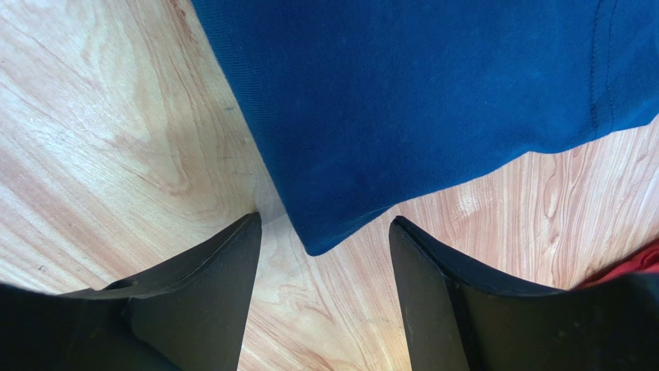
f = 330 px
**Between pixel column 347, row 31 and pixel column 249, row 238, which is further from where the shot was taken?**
Pixel column 249, row 238

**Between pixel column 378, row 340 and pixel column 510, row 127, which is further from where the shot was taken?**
Pixel column 378, row 340

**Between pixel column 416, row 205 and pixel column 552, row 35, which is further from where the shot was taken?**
Pixel column 416, row 205

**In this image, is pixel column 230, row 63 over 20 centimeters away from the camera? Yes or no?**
No

